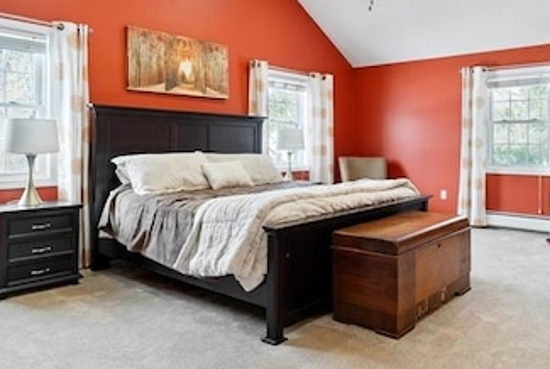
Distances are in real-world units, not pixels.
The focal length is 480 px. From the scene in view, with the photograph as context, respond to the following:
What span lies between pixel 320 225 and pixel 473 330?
1136 millimetres

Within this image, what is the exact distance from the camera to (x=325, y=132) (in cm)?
696

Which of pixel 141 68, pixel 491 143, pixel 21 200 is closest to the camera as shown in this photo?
pixel 21 200

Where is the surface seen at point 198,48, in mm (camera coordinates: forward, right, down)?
(5450, -844, -1550)

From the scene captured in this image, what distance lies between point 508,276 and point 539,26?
3370 millimetres

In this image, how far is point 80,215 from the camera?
171 inches

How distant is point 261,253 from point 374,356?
0.86 m

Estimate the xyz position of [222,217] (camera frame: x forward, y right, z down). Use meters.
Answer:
(3.15, -0.33, 0.21)

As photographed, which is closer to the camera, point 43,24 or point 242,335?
point 242,335

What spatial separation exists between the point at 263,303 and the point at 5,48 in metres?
3.24

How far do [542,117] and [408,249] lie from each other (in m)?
4.38

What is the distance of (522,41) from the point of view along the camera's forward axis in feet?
19.4

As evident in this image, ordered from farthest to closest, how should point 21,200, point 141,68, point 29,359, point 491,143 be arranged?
point 491,143 > point 141,68 > point 21,200 > point 29,359

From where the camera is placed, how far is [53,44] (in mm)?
4380

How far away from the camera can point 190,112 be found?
205 inches

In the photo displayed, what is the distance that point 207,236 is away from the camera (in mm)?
3197

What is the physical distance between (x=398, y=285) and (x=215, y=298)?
1.49 m

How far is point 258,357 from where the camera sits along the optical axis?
2.66m

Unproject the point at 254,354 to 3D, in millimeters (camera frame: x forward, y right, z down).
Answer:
(2699, -100, 927)

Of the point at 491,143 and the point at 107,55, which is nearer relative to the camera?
the point at 107,55

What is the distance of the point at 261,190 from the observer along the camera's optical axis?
450 centimetres

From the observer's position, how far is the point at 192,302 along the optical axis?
364 centimetres

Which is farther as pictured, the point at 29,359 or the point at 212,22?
the point at 212,22
